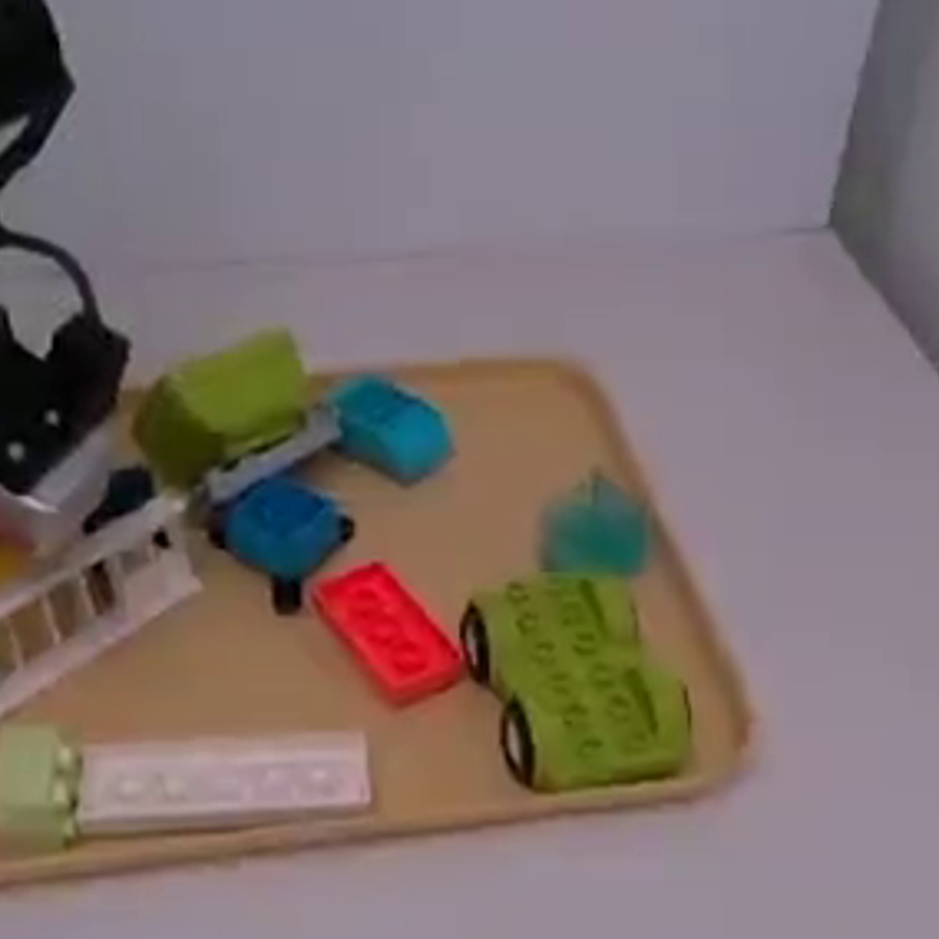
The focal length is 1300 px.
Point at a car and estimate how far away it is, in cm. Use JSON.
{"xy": [593, 715], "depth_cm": 44.5}
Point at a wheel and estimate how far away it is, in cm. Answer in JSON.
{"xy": [520, 748], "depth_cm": 44.1}
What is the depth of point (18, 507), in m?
0.41
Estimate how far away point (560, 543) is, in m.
0.53
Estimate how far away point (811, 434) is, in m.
0.60
